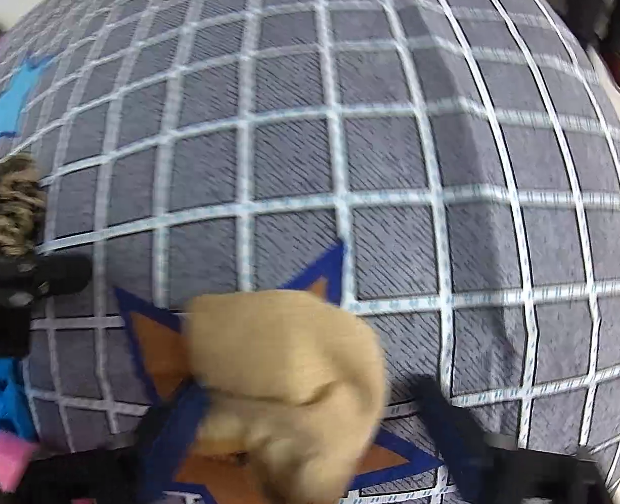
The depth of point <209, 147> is 13.3 centimeters.
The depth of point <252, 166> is 12.9 centimeters.
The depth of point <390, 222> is 12.1 centimeters.
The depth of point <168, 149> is 13.4 centimeters.
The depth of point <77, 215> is 13.4 centimeters.
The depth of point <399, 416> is 10.9 centimeters.
